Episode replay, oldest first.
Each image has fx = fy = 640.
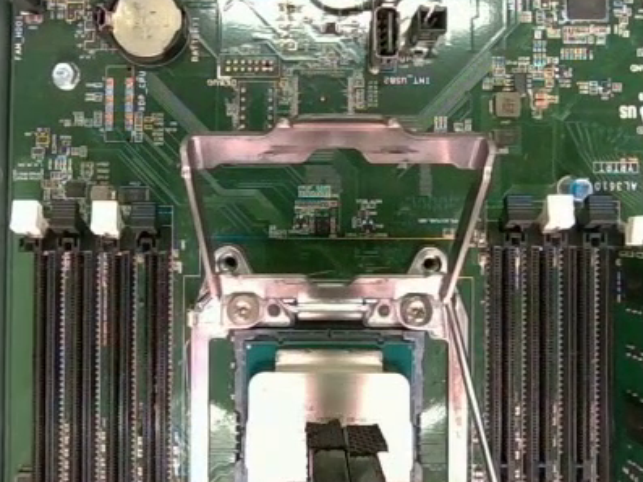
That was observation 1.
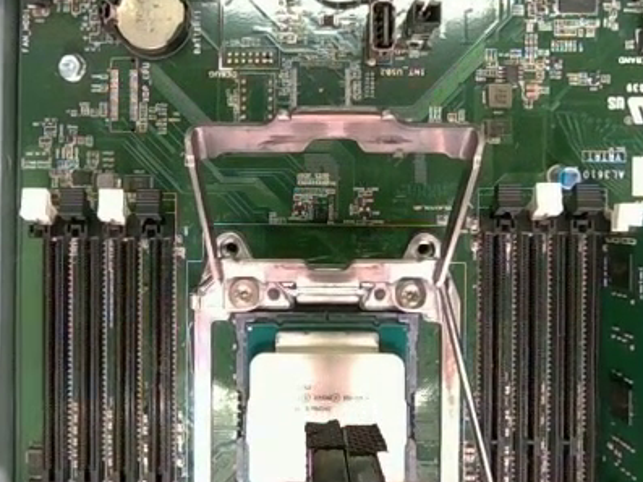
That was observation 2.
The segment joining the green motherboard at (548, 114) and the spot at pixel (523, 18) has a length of 1.1 inches.
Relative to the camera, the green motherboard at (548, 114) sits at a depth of 7.3 inches.
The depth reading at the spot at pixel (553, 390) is 7.3 inches.
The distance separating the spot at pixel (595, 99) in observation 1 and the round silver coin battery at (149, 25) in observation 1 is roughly 4.9 inches.
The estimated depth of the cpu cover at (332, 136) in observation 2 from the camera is 7.0 inches.
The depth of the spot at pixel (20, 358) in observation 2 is 7.2 inches.
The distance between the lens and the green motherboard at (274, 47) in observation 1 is 6.9 inches.
